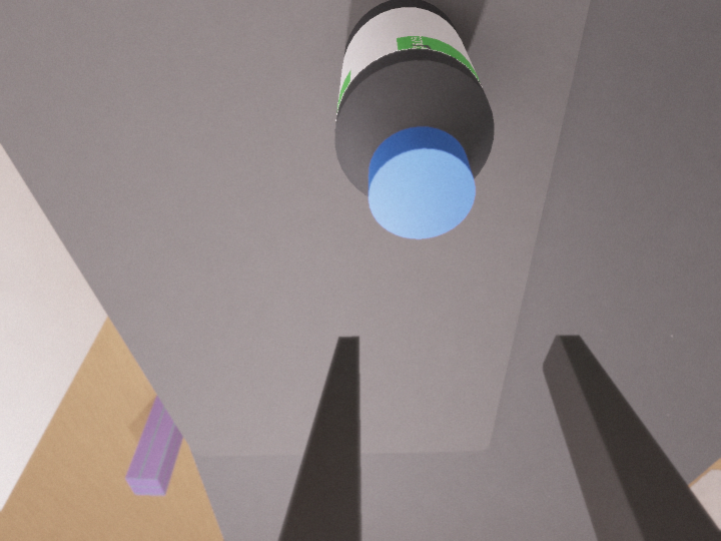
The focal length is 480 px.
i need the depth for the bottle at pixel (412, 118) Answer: 13.7 centimeters
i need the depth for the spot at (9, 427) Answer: 71.1 centimeters
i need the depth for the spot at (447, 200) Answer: 13.6 centimeters
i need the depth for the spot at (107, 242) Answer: 28.7 centimeters
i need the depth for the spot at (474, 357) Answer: 35.6 centimeters
